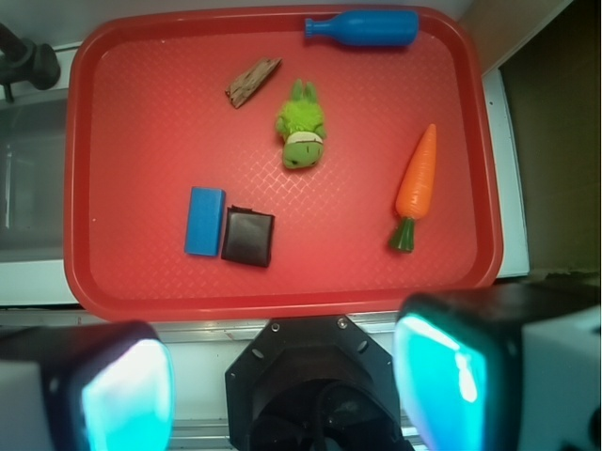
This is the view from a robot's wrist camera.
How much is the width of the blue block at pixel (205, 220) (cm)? 3.0 centimetres
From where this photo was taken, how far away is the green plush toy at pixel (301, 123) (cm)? 27.3 centimetres
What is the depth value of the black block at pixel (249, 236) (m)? 0.282 metres
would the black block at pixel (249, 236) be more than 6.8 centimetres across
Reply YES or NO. NO
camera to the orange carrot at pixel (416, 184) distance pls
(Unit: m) 0.283 metres
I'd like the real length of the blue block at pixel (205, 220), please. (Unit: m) 0.061 metres
